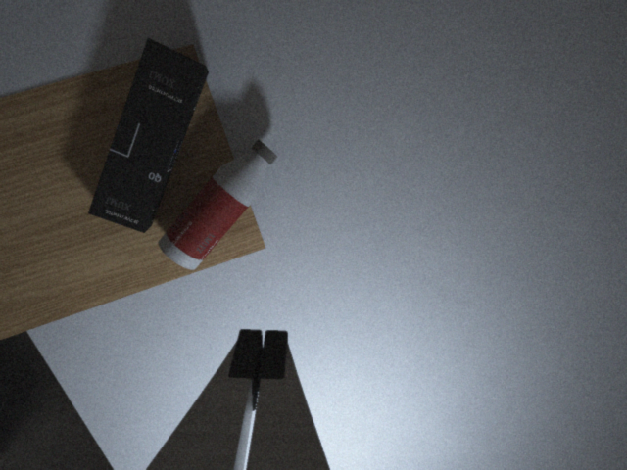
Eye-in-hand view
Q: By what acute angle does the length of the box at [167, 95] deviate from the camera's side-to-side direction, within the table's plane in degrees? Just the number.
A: 66
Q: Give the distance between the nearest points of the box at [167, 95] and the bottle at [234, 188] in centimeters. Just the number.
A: 1.7
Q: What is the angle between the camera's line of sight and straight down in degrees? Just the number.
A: 18
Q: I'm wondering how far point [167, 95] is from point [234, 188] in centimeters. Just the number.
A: 11.6
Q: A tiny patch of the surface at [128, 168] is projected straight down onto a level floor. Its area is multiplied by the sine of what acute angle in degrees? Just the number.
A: 90
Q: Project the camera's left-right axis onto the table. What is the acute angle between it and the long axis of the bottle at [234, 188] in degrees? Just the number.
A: 48
